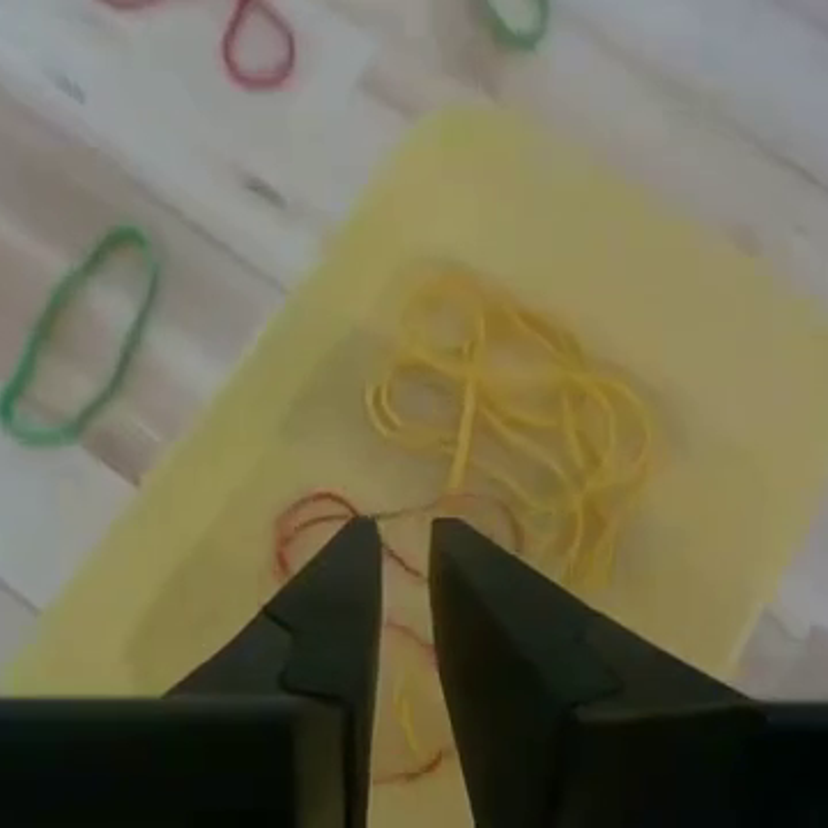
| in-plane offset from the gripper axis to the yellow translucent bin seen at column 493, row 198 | 4cm to the right / 4cm up. |
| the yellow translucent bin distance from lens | 26cm. |
